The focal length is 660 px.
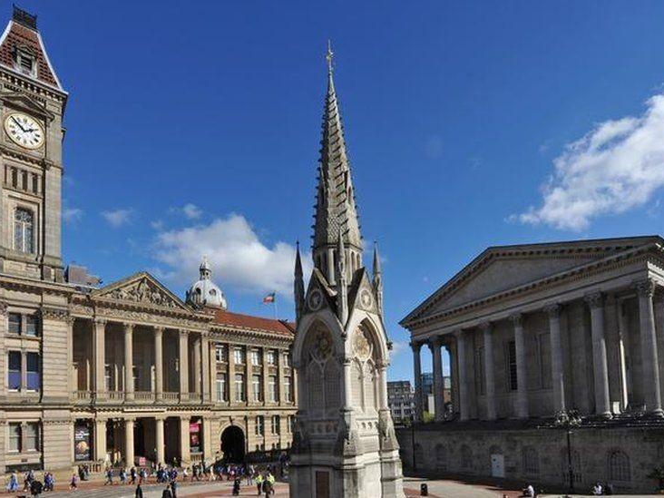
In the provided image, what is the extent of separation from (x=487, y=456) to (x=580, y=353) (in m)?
11.8

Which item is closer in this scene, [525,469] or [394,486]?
[394,486]

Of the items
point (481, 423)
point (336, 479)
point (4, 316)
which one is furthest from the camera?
point (481, 423)

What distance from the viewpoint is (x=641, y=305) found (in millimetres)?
46411

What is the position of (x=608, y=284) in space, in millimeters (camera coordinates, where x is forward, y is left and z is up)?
(49355, -20566, -2637)

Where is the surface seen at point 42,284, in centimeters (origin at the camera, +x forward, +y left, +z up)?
(5197, 2260, -276)

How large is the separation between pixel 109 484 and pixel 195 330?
67.7 ft

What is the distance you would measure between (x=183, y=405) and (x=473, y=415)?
28.3 m

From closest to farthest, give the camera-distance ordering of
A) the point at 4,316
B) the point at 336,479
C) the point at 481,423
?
1. the point at 336,479
2. the point at 4,316
3. the point at 481,423

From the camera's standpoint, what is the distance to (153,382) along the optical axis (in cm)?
6497

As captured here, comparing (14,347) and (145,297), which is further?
(145,297)

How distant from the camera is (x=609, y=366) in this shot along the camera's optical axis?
1981 inches

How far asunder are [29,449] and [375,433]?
35009 millimetres

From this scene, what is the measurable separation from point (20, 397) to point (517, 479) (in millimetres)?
38565

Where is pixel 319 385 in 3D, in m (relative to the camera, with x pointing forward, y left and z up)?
(25.91, 0.47, -5.34)

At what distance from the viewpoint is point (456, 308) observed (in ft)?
213

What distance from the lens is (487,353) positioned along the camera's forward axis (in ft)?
202

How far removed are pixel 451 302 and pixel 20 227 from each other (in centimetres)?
3996

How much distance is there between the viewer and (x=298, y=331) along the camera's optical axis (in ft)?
87.6

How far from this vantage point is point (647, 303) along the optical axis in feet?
152

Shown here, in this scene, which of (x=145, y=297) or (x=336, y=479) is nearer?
(x=336, y=479)

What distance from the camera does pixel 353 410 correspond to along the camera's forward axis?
24730 mm

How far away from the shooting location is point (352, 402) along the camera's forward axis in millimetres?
24886
